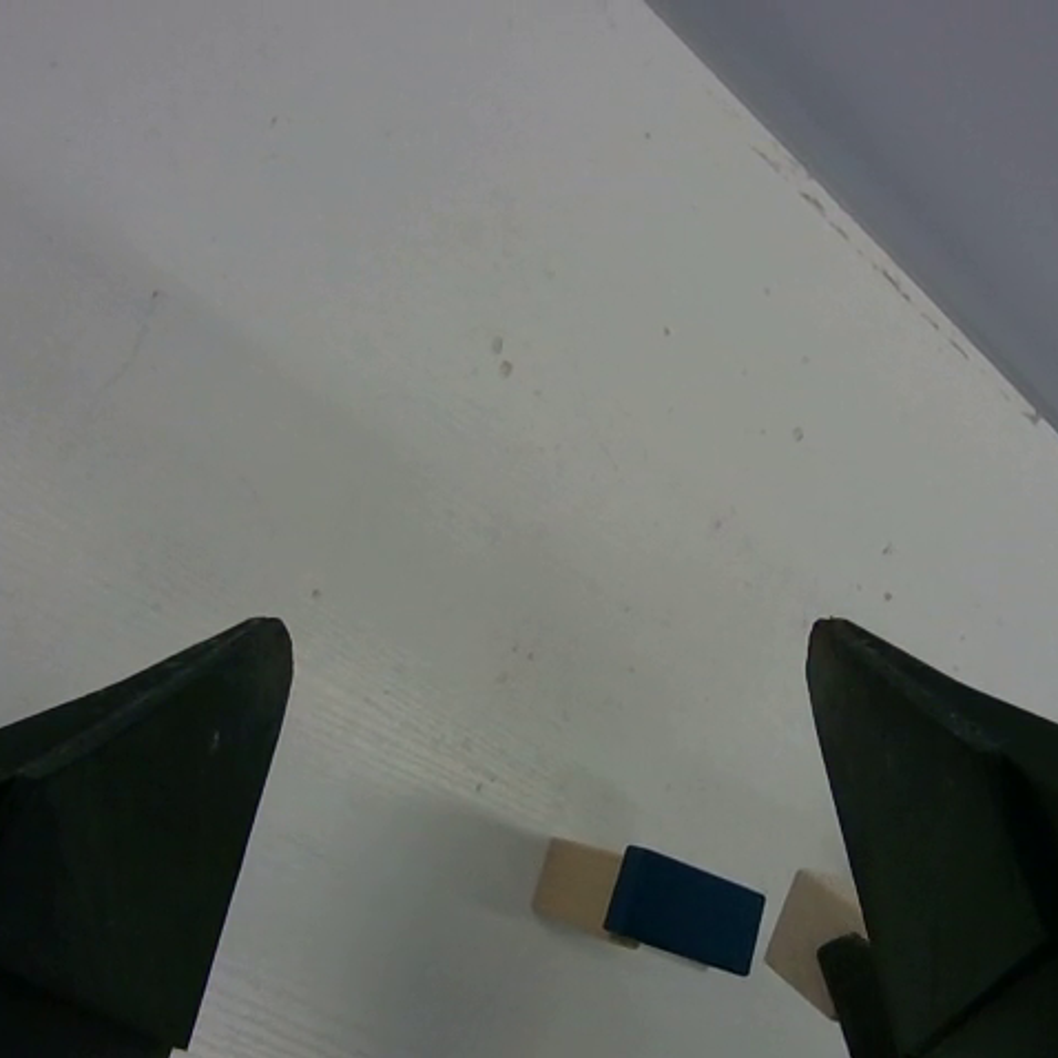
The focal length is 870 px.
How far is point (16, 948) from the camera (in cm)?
7.9
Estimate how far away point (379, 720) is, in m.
0.340
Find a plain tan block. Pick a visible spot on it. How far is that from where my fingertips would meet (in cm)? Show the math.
Where the fingertips would meet: at (539, 680), depth ≈ 14.8 cm
Plain tan block: at (822, 913), depth ≈ 26.1 cm
Forward = object depth - fingertip depth = 26.1 - 14.8 = 11.3 cm
Right of the fingertips ≈ 7.9 cm
Down from the fingertips ≈ 8.9 cm
Total distance = √(forward² + right² + down²) = √(11.3² + 7.9² + 8.9²) = 16.4 cm
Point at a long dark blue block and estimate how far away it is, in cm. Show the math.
Pixel: (669, 906)
Opposite edges: (672, 953), (701, 870)
Size in the image = √((701 - 672)² + (953 - 870)²) = 88 px
Physical size ≈ 3.1 cm
Depth = focal length × physical size / size in the image = 870 × 3.1 / 88 = 30.6 cm
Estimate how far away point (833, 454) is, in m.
0.503
